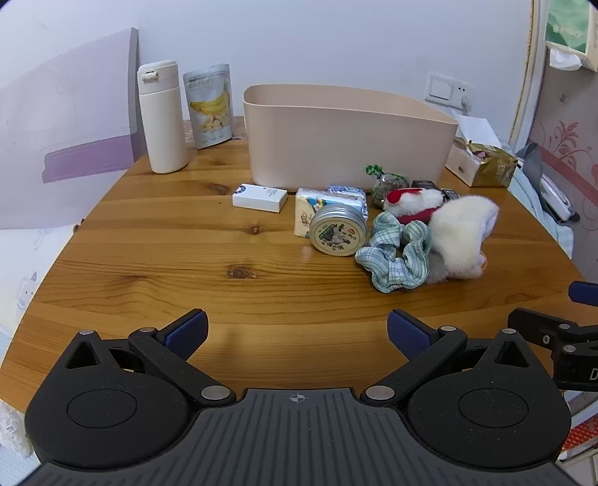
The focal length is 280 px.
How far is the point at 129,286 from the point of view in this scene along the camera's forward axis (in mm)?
228

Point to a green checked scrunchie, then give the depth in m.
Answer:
(395, 258), 0.234 m

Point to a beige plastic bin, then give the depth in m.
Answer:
[336, 138], 0.298 m

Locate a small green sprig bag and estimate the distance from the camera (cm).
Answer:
(388, 183), 30.7 cm

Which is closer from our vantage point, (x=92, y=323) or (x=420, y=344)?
(x=420, y=344)

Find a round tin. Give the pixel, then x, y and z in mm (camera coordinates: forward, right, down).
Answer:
(338, 230), at (249, 35, -14)

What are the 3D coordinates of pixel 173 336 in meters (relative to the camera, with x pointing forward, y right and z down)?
(0.103, -0.051, 0.037)

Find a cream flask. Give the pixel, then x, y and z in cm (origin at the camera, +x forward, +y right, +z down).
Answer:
(162, 117), at (34.4, -20.0, -18.7)

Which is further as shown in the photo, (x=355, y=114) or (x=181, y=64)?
(x=181, y=64)

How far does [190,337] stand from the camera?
0.118 metres

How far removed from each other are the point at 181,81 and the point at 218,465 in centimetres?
76.7

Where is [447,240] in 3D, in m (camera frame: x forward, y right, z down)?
(0.238, 0.140, -0.005)

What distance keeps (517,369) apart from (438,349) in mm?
28

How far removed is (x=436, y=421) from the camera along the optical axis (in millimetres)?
47

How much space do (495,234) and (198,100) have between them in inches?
20.85

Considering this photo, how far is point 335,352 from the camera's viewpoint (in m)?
0.194

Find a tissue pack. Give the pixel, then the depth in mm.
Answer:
(317, 203), 266 mm

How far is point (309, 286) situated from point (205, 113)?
1.292ft

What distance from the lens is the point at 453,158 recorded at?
455 millimetres

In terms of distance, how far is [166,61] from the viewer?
30.3cm

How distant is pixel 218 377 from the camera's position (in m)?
0.174

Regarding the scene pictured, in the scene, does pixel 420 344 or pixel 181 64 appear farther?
pixel 181 64

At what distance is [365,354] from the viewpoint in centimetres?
19.3
